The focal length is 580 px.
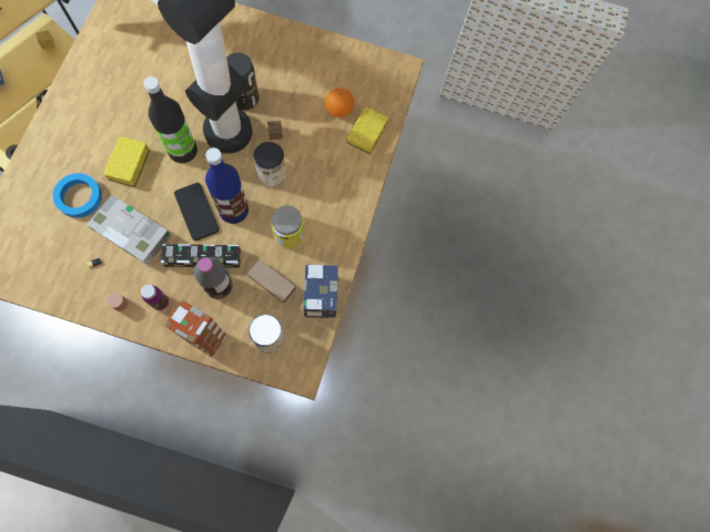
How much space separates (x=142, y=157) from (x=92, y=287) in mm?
349

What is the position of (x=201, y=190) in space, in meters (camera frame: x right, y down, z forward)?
(-0.392, -0.194, 1.486)

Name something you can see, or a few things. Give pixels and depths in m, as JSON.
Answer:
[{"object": "bottle", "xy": [225, 188], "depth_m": 1.287}, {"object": "can", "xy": [270, 163], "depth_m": 1.408}, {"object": "box", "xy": [195, 328], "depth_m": 1.181}]

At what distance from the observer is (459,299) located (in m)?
2.36

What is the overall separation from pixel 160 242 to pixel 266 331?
369 mm

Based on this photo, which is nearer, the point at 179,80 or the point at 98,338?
the point at 179,80

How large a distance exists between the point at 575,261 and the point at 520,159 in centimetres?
50.5

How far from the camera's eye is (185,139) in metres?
1.42

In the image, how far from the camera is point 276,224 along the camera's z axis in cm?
136.7

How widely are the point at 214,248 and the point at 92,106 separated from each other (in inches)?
21.11

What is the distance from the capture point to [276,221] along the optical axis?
4.491ft

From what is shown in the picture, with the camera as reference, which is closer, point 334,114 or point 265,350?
point 265,350

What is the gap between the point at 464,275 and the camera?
239.4cm

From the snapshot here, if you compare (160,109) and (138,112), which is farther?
(138,112)

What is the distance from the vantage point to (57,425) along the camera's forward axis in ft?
5.78

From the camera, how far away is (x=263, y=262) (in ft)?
4.67

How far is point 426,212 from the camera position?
8.085 ft

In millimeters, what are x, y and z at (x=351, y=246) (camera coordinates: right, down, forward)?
(-10, -49, 1475)
